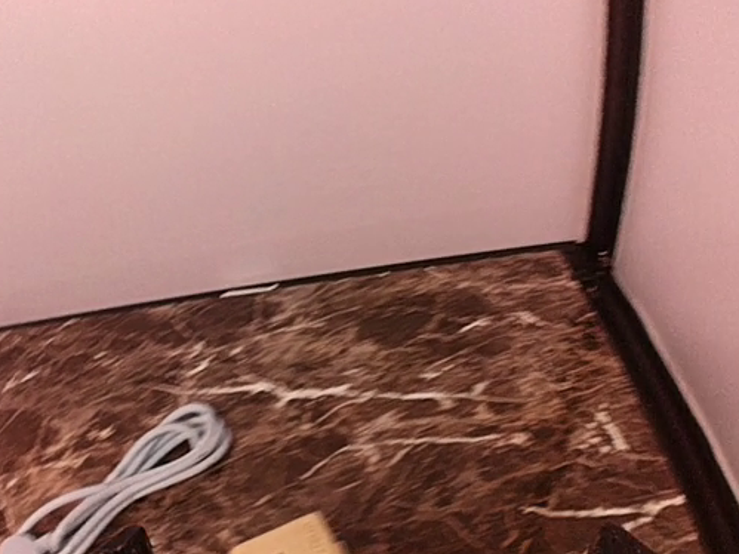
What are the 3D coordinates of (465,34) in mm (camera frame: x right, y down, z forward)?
(85, -215, 410)

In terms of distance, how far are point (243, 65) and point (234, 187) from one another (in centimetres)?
12.4

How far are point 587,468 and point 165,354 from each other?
386mm

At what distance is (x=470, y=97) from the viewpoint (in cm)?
44.6

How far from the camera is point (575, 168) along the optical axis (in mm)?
498

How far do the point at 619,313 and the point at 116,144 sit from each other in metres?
0.510

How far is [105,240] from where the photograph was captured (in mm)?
509

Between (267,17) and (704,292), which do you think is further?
(267,17)

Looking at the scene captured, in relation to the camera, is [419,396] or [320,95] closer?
[419,396]

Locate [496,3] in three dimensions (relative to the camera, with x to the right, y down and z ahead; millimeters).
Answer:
(111, -240, 392)

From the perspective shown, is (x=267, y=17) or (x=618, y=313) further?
(x=618, y=313)

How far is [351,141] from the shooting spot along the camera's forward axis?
1.533ft

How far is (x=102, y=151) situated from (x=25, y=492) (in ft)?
1.084

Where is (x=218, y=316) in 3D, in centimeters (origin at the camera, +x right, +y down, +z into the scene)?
(-15.3, 3.9, 49.7)

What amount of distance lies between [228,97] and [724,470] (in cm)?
51.3

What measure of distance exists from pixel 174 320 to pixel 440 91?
34.9cm

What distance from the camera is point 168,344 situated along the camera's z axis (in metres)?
0.473

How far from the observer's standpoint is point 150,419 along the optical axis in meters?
0.400

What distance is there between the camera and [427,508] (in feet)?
1.021

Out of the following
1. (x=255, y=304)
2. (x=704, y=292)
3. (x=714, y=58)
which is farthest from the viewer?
(x=255, y=304)

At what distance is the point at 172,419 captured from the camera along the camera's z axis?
371mm

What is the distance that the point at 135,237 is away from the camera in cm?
51.0

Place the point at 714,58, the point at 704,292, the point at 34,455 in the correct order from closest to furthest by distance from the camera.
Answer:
the point at 714,58, the point at 704,292, the point at 34,455
